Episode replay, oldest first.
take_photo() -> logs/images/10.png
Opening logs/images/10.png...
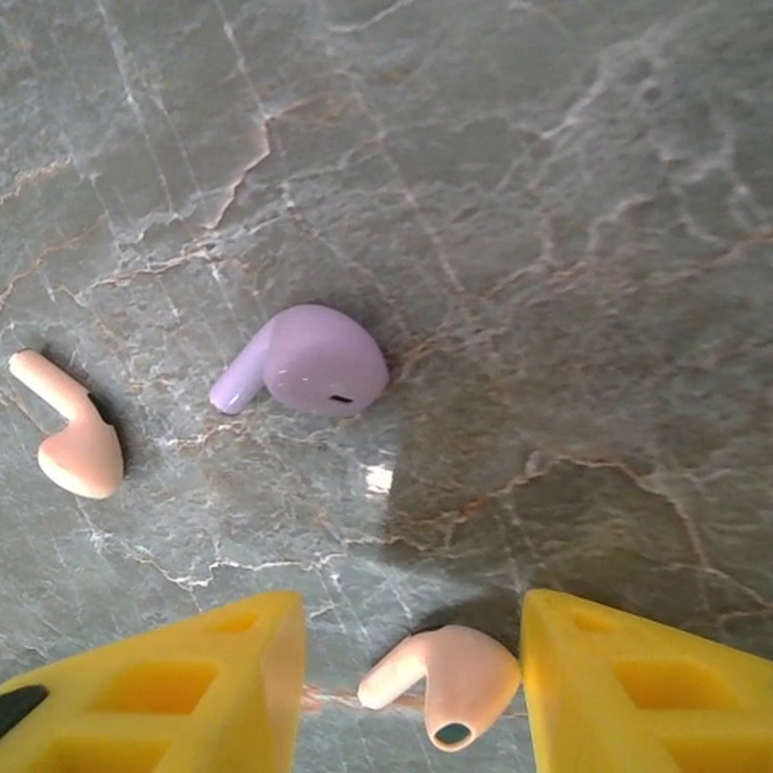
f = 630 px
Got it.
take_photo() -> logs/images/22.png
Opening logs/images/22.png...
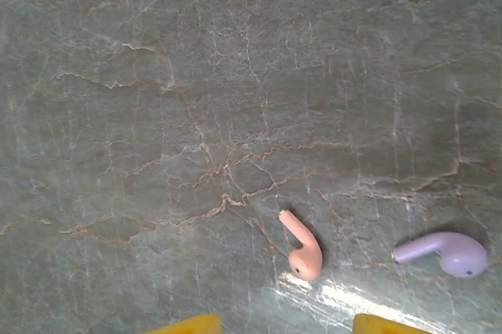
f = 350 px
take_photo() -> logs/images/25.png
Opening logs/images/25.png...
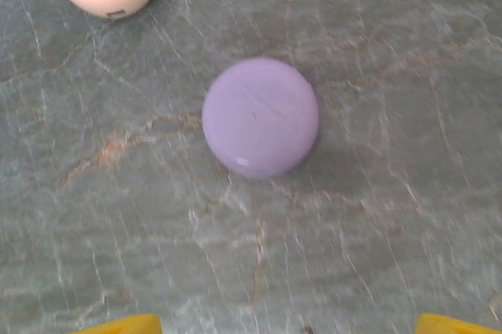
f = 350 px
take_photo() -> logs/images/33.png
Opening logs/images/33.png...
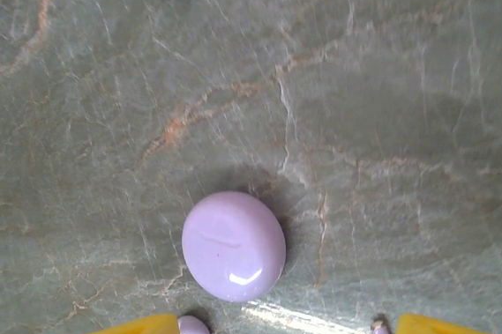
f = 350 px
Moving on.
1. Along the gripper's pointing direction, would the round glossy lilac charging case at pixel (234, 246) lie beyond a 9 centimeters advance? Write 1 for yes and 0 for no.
0
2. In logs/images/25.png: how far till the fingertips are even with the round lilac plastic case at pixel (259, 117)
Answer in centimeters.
7.1 centimeters in the pointing direction.
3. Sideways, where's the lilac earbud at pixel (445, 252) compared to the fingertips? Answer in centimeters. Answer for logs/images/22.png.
For the lilac earbud at pixel (445, 252): 5.7 centimeters to the right.
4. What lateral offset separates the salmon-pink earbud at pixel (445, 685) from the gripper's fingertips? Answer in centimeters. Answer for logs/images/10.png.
About 0.5 centimeters to the right, I think.
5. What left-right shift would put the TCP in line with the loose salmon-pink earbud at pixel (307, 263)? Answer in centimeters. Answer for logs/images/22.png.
Best guess: 0.9 centimeters to the right.
